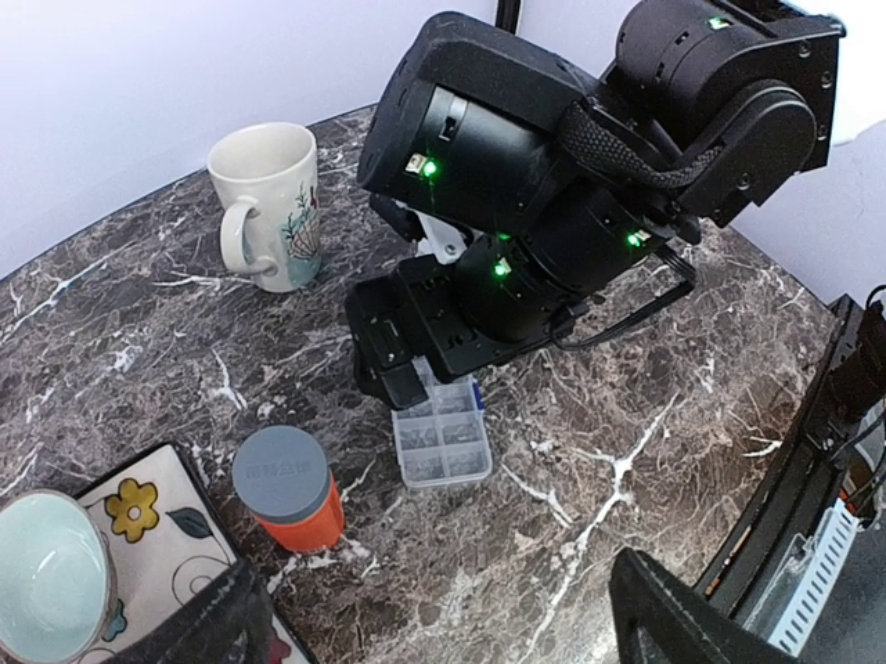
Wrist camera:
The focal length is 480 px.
A shout from the camera bounces off each object. Which of the cream mug or the grey cap located at [281, 469] sends its echo back quicker? the grey cap
Which direction should the cream mug be pushed, toward the camera or away from the camera, so it ends up the same distance from the lens as the grey cap located at [281, 469]? toward the camera
If only the gripper can be moved, which way, right or left, should it go in the camera image to line up with the cream mug? left
If the image is covered over from the bottom upward, is the cream mug hidden before the grey cap located at [281, 469]? no
Which direction of camera yaw, right or left, would bring the cream mug closer to the middle of the image? left
